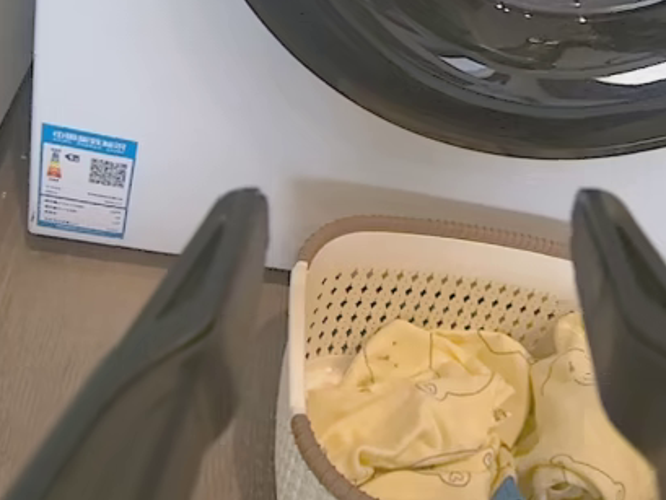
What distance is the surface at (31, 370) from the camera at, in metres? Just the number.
0.640
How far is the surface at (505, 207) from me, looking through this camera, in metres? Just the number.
0.656
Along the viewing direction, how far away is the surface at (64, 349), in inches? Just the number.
25.9
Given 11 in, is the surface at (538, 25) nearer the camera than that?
no
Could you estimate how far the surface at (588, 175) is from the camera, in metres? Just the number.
0.633
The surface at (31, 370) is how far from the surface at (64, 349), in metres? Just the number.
0.028
